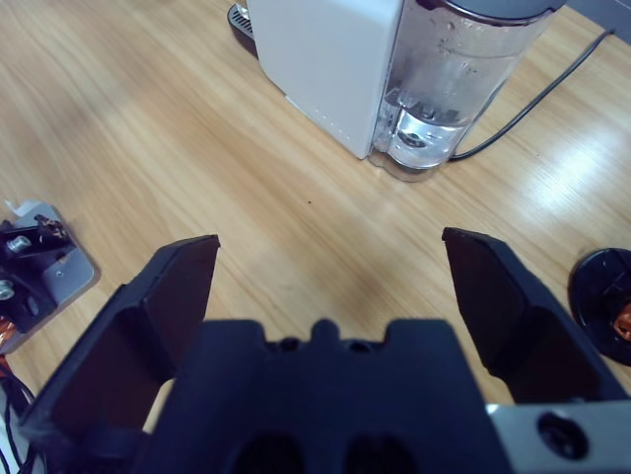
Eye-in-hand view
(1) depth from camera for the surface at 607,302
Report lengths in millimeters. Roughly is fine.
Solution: 258 millimetres
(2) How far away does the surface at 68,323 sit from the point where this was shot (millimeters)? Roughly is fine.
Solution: 261 millimetres
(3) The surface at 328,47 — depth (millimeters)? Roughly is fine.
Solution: 237 millimetres
